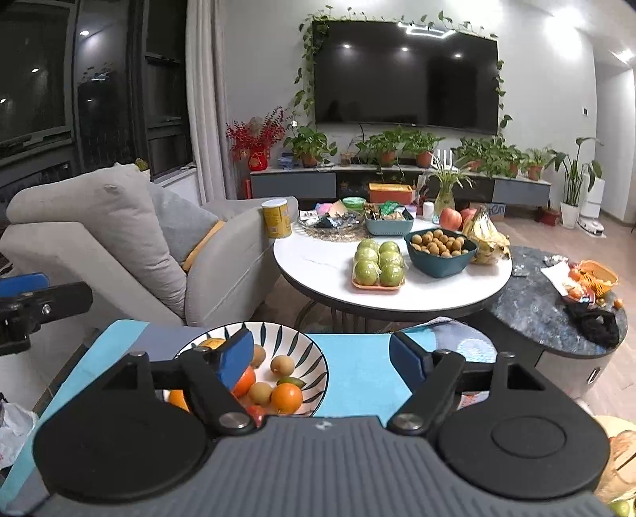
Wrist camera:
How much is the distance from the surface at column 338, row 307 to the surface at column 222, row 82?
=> It comes to 7.2 feet.
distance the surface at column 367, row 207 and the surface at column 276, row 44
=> 6.4 feet or so.
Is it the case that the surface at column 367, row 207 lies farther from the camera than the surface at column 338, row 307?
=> Yep
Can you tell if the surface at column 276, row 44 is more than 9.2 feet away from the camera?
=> Nope
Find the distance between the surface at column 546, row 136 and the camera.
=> 6.9 feet, roughly.
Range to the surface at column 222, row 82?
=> 6.5 feet or so.
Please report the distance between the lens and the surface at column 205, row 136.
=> Maybe 6.6 feet.
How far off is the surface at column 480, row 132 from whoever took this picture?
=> Roughly 7.2 feet.
